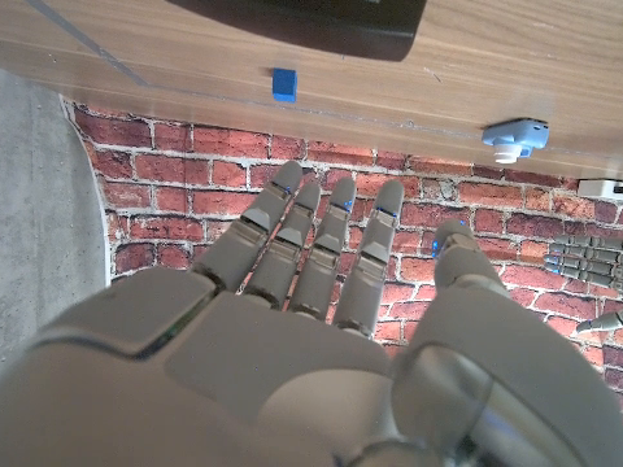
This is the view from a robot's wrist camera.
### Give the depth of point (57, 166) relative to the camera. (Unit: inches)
23.7

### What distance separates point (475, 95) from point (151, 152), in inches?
28.1

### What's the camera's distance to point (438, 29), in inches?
8.9

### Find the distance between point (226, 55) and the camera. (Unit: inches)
12.7

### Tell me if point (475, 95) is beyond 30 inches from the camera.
no

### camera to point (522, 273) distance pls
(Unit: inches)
31.5

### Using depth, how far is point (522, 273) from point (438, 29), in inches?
31.8

